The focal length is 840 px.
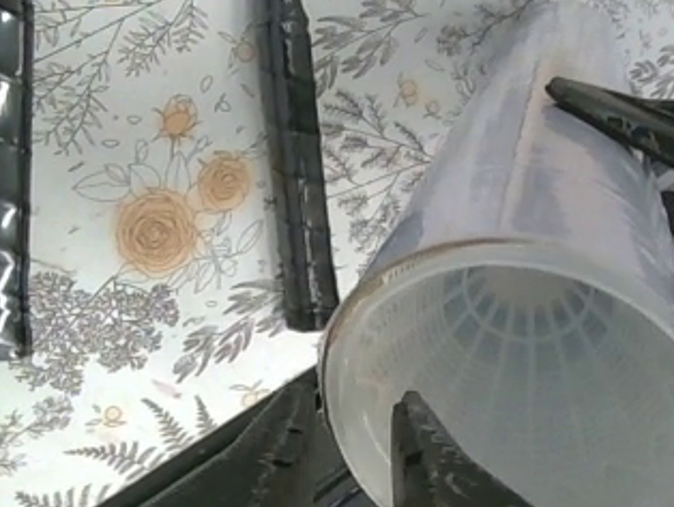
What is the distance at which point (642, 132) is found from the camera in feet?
0.668

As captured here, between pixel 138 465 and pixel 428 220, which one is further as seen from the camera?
pixel 138 465

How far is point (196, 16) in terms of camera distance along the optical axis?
40.0 centimetres

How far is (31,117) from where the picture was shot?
352 millimetres

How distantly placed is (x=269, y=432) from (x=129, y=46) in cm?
29.8

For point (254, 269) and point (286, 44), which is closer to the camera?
point (286, 44)

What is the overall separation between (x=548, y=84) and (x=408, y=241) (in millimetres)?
88

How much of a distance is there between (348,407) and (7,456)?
0.281 m

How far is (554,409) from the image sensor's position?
17.0cm

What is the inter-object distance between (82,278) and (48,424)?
7.1 centimetres

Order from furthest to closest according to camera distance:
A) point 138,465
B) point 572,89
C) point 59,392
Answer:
1. point 138,465
2. point 59,392
3. point 572,89

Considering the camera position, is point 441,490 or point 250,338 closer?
point 441,490

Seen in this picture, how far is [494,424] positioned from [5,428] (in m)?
0.284

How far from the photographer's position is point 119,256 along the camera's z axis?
1.305ft

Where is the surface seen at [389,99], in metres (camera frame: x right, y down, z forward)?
(0.029, -0.083, 0.462)

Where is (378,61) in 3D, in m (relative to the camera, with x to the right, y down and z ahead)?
(0.023, -0.103, 0.454)

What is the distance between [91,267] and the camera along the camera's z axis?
0.392m

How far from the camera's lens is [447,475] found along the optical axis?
0.355 feet

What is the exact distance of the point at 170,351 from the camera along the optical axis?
0.418 m

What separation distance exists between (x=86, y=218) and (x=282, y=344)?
0.124 meters

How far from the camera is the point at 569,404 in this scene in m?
0.169

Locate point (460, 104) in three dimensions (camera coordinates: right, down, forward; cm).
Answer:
(7.1, -8.6, 48.6)

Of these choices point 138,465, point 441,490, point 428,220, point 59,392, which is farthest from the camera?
point 138,465
